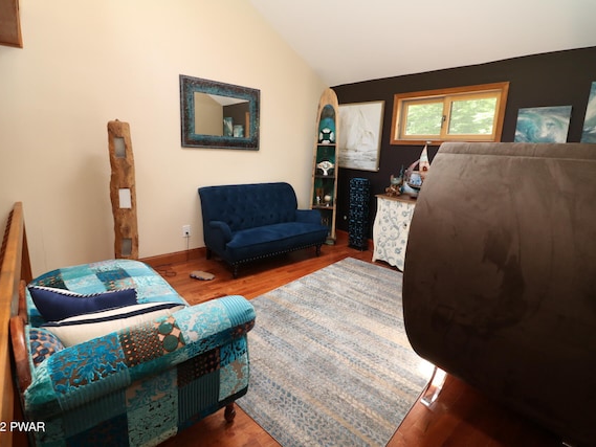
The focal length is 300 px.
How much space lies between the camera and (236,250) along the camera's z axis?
2.98 meters

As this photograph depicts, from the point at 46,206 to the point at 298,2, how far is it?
3.13m

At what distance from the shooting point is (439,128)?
349cm

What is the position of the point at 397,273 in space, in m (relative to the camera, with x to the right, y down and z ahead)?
(1.11, 0.56, 3.33)

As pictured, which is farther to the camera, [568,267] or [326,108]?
[326,108]

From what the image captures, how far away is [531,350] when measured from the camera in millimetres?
1001

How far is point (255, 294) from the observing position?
9.06 feet

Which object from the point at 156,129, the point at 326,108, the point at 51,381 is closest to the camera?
the point at 51,381

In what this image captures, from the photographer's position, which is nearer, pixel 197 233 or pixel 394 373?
pixel 394 373

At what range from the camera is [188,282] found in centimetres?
296

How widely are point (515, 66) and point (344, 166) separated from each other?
7.54 feet

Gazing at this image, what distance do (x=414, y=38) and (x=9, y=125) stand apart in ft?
11.9

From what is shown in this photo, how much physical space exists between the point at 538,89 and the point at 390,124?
1.55 metres

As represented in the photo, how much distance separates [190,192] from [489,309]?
3.04 m

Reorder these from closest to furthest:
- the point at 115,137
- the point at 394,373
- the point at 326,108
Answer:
the point at 394,373 < the point at 115,137 < the point at 326,108

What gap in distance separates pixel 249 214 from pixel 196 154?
0.90 metres

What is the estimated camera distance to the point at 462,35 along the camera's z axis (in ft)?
9.19

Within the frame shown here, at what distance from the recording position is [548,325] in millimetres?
949

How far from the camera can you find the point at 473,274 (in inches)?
44.2

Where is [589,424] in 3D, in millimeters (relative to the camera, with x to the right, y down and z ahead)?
(924, 638, 933)

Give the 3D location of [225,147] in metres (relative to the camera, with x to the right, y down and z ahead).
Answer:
(-0.84, -0.89, 3.53)

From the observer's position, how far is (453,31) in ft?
9.20

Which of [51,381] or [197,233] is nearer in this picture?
[51,381]
